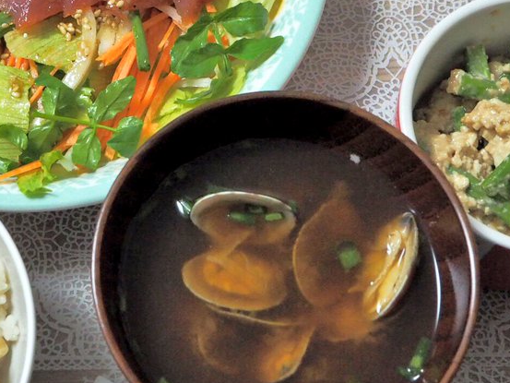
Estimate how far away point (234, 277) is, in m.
0.321
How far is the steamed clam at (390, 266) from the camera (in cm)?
31.5
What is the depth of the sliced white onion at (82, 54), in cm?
39.3
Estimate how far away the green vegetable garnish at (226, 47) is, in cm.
37.7
